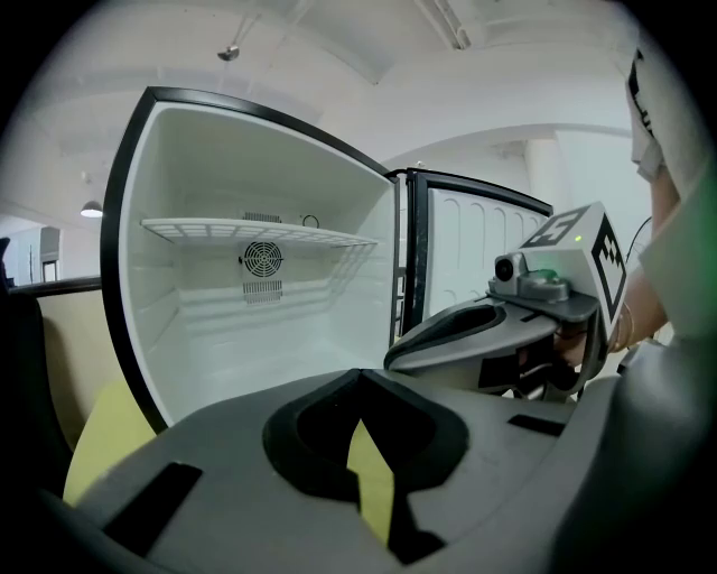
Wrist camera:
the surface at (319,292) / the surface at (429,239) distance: 12 inches.
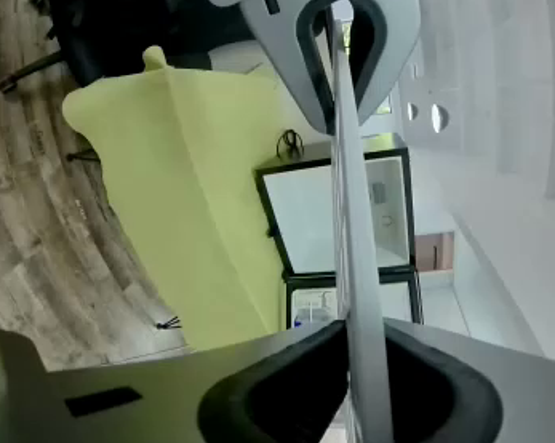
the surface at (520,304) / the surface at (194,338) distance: 89 inches.
